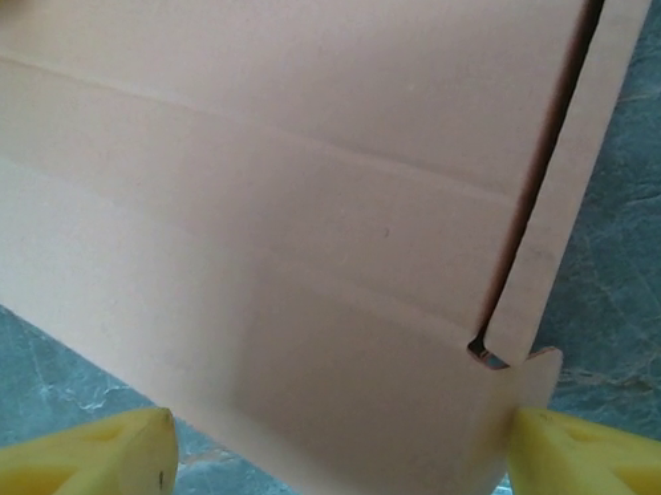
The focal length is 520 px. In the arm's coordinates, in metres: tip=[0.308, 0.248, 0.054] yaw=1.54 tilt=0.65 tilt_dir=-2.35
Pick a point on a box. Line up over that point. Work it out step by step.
Box: at (276, 161)
Going straight down, the gripper lands at: (341, 432)
Offset right in the image ≈ -0.018 m
Offset up in the image ≈ 0.049 m
Image right, in the arm's axes = (cos(yaw), sin(yaw)) = (cos(1.54), sin(1.54)) = (0.031, 1.000)
Image up, in the arm's axes = (-sin(yaw), cos(yaw)) = (-1.000, 0.031)
Move = offset right · image right + offset up · image up = -0.018 · (0.031, 1.000) + 0.049 · (-1.000, 0.031) = (-0.050, -0.016) m
Target = tip + move = (0.308, 0.248) + (-0.050, -0.016) = (0.258, 0.232) m
Distance to move = √((-0.050)² + (-0.016)²) = 0.052 m
Lined up already (within 0.02 m)? 0.052 ≥ 0.02, so no
